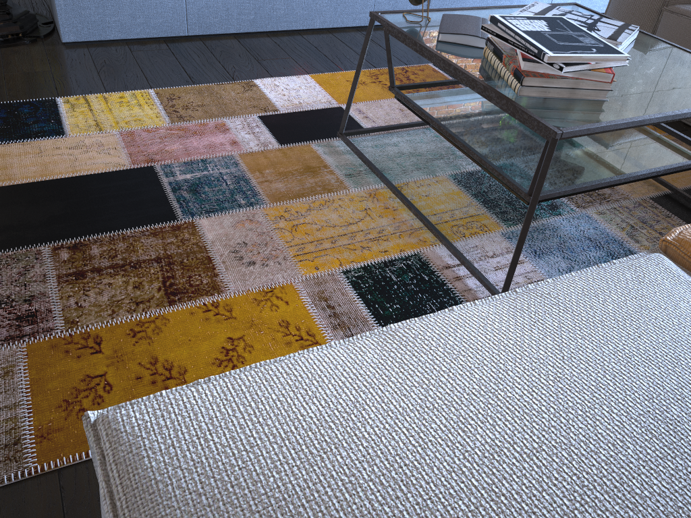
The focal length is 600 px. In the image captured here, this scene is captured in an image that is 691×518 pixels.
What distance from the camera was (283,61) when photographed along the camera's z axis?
2.42m

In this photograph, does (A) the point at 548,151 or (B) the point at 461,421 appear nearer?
(B) the point at 461,421

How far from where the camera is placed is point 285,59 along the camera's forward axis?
2434 millimetres

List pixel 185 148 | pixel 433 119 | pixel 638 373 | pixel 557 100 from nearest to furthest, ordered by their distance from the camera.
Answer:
pixel 638 373 < pixel 557 100 < pixel 433 119 < pixel 185 148

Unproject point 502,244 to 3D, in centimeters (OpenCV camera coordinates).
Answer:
(40, -5, 153)

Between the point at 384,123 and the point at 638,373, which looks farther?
the point at 384,123

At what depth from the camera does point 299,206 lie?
158 cm

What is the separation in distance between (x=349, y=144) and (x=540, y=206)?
1.94 feet

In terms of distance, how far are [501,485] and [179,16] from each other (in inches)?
94.3

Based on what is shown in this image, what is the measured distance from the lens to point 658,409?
0.64m

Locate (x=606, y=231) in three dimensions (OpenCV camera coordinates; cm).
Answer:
(71, -9, 162)

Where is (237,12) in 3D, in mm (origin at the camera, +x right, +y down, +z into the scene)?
(-459, -1062, 2536)

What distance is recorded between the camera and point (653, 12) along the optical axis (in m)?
2.31

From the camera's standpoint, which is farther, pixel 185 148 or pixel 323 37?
pixel 323 37

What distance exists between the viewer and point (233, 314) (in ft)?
4.05

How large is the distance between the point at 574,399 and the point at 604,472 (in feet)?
0.31

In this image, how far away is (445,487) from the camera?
543 millimetres

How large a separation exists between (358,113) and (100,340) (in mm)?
1248

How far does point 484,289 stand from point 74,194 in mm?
1046

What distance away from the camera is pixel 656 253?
3.12ft

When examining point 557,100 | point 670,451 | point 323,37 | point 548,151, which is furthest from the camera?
point 323,37

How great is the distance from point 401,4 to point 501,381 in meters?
2.59

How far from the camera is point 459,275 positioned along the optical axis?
1.41 m
